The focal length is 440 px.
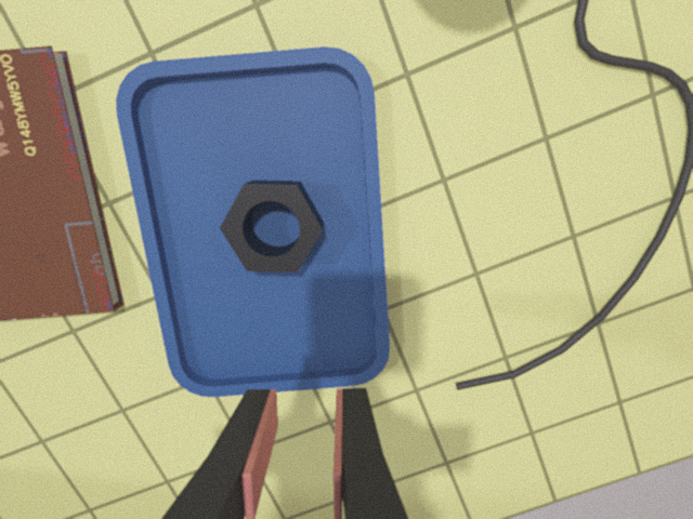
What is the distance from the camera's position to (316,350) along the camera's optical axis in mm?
225

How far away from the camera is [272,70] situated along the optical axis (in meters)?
0.190

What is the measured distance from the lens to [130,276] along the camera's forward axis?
0.710ft

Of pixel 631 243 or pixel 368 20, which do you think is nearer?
pixel 368 20

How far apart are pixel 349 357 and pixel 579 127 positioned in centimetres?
15.7

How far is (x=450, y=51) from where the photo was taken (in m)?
0.192

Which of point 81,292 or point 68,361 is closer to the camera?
point 81,292

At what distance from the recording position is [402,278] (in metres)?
0.219

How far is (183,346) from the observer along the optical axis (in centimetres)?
22.3

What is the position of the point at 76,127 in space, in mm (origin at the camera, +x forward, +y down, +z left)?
(195, -60, 121)

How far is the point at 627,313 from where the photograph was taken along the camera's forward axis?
226 millimetres

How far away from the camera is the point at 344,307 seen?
0.219 meters

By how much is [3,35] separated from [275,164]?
128mm

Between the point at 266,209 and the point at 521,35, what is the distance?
0.451 feet

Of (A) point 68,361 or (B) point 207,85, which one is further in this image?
(A) point 68,361

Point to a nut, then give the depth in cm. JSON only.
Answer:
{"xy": [260, 250], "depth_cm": 19.6}

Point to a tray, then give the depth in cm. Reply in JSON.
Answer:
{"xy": [196, 181], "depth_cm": 20.2}

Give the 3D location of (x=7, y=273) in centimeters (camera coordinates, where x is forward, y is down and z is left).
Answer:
(20.4, 0.6, 15.9)
